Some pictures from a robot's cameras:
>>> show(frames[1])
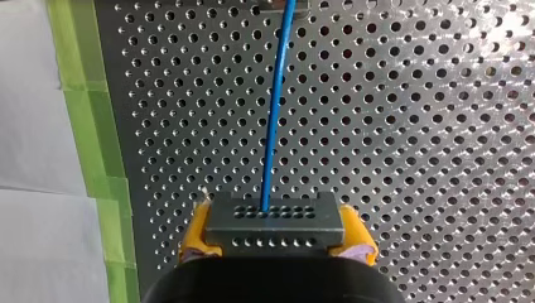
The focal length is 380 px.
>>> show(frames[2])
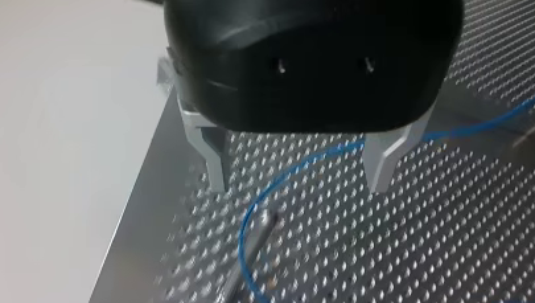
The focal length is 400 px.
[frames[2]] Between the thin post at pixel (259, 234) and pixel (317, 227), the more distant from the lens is pixel (317, 227).
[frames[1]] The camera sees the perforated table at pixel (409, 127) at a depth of 35.0 cm.
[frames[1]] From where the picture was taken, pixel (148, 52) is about 36.5 cm away.
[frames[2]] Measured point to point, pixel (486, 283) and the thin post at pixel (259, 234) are 31.8 cm apart.
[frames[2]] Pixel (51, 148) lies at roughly 42.4 cm from the camera.
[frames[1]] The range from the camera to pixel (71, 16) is 36.4 cm.
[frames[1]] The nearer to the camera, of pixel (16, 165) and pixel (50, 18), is pixel (50, 18).
